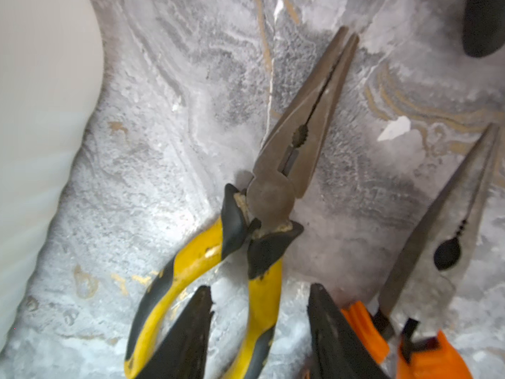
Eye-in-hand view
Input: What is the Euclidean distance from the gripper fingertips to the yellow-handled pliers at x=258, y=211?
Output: 3.5 cm
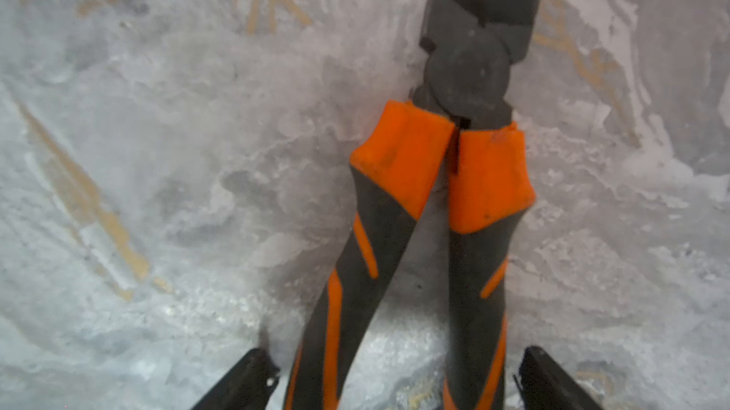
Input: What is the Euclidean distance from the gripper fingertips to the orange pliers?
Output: 6.9 cm
